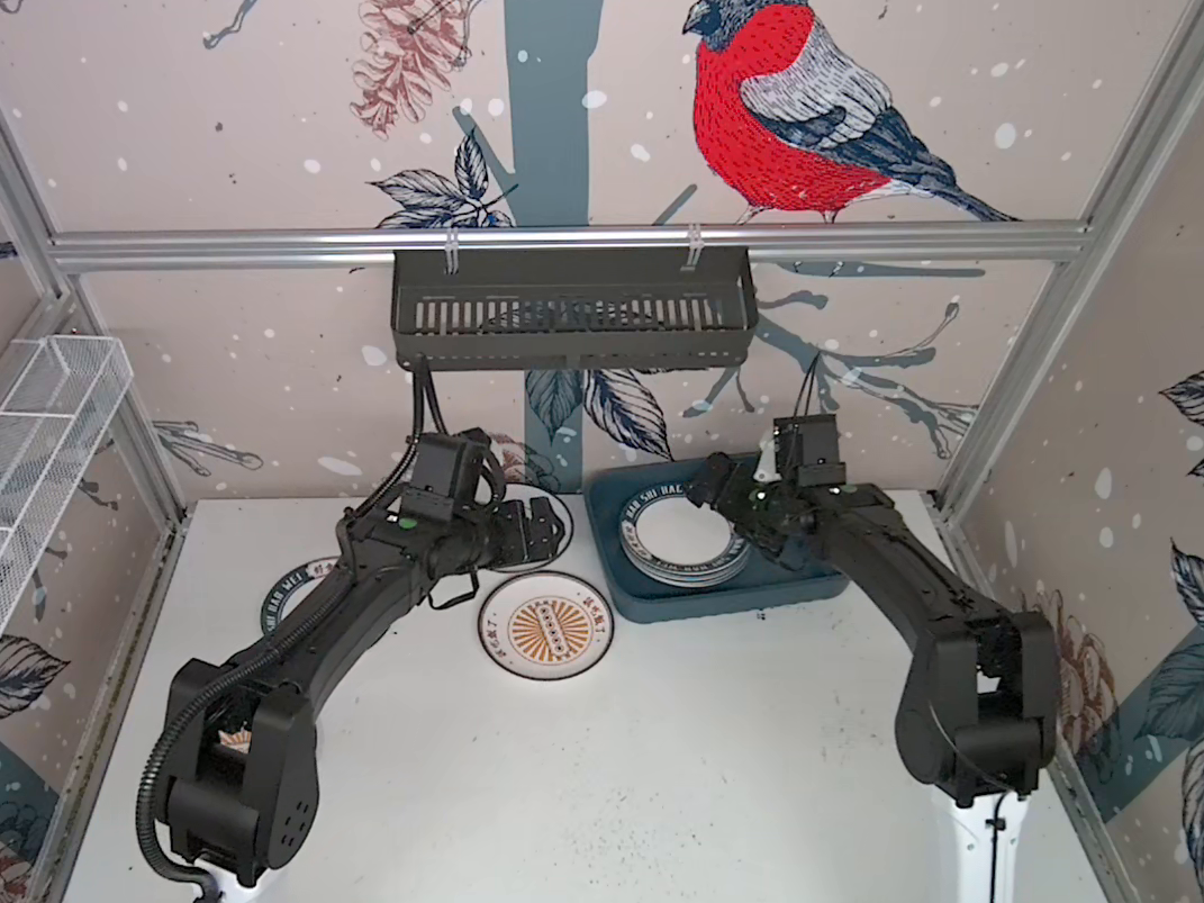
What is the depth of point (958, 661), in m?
0.585
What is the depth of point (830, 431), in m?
0.818
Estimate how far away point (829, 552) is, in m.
0.752
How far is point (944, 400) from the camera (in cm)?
113.9
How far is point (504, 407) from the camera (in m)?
1.150
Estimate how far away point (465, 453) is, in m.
0.740
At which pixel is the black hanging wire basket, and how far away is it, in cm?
(697, 307), 95.1 cm
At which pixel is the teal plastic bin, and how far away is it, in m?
(763, 583), 1.079 m
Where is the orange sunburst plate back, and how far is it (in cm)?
(536, 625), 107.9 cm
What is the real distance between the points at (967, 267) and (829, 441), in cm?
37.5
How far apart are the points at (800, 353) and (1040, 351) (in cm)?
29.2
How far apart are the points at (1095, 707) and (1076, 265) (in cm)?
51.7
